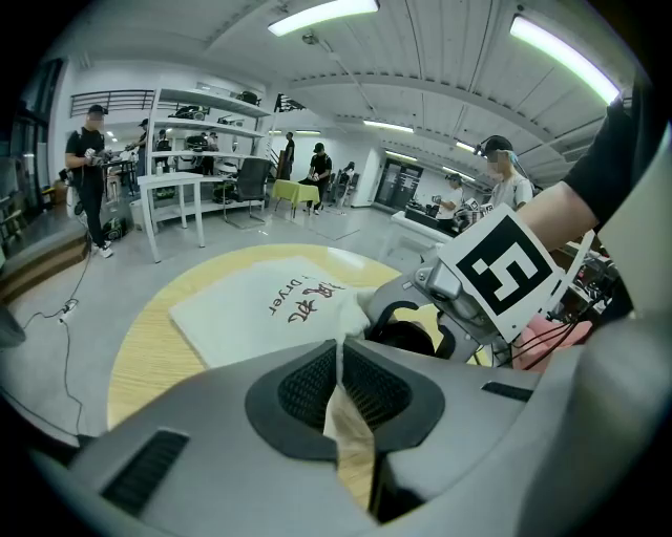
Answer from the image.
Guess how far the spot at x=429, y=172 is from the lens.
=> Around 4.54 meters
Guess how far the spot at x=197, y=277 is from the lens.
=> Around 0.22 meters
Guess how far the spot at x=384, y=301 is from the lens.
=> Around 0.16 meters
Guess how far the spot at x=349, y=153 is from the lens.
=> Around 4.66 meters
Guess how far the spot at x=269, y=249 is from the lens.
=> Around 0.35 meters
